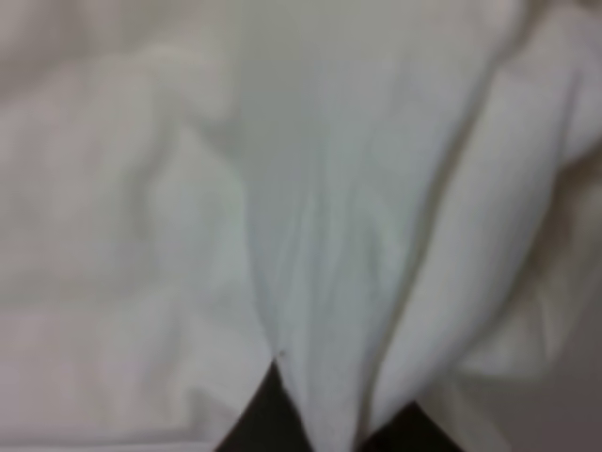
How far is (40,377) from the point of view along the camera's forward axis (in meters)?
0.208
